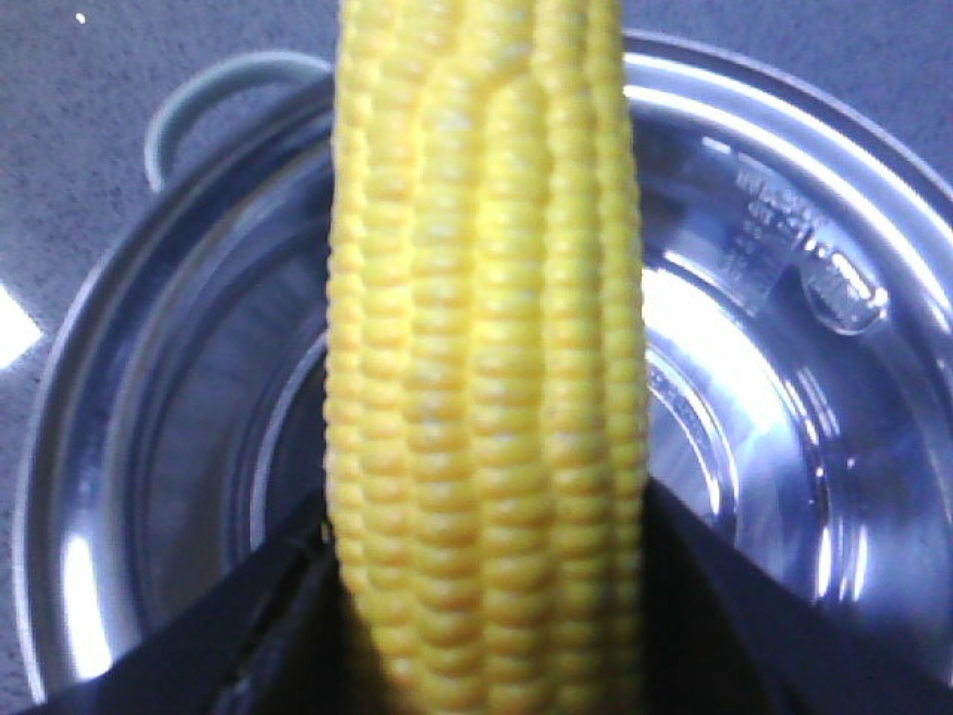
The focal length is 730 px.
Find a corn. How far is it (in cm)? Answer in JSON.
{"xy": [484, 408], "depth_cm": 8.2}
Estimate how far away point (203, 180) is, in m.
0.197
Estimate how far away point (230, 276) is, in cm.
20.8
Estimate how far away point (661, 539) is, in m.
0.096
